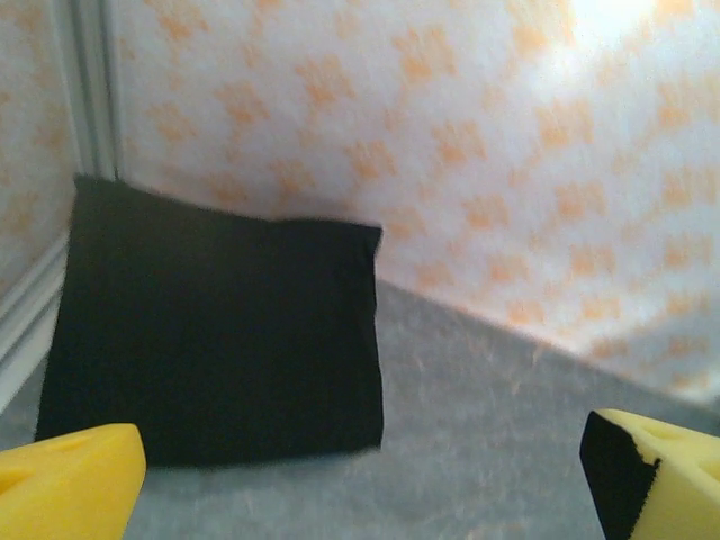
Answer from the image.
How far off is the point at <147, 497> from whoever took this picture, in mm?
about 373 mm

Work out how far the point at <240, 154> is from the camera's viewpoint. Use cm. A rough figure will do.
about 50 cm

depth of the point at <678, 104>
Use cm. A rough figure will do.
about 36 cm

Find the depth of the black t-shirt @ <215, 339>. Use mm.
about 370 mm

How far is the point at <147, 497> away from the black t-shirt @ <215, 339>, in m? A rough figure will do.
about 0.15 m

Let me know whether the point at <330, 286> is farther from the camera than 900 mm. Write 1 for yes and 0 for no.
0

